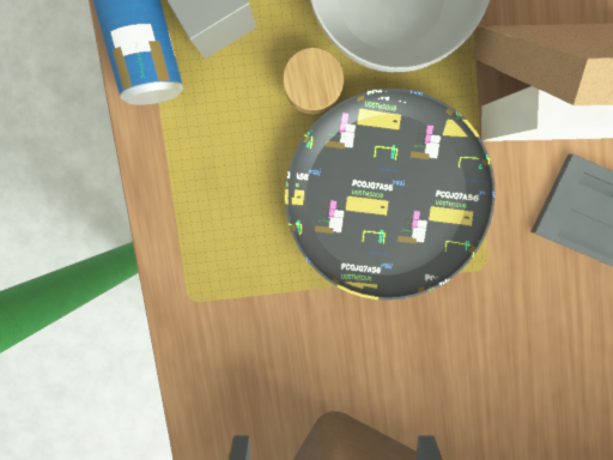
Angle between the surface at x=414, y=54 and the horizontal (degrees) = 37
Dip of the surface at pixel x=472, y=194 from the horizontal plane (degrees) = 33
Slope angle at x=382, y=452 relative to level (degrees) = 90
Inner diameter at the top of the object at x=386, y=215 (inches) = 7
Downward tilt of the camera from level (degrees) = 83
